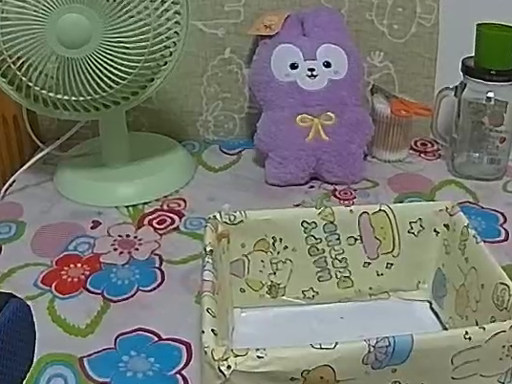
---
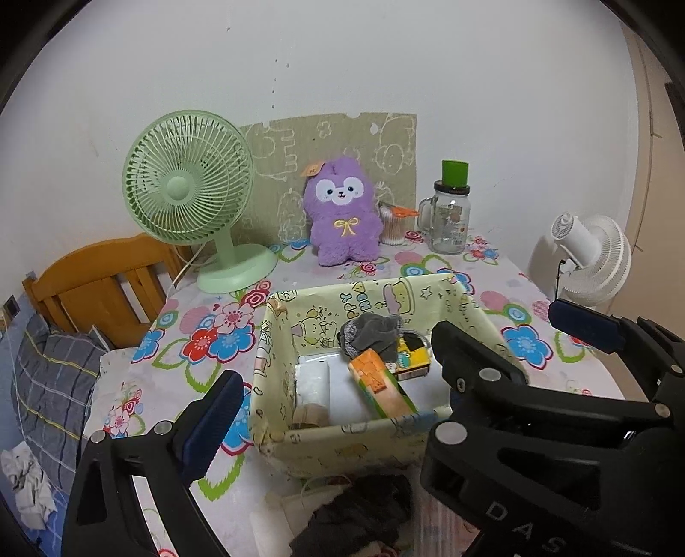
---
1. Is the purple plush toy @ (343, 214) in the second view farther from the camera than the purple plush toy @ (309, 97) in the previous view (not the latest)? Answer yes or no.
No.
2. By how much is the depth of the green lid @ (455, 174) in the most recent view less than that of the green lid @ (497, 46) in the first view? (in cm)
22.6
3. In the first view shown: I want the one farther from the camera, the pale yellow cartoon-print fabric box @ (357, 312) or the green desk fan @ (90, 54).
green desk fan
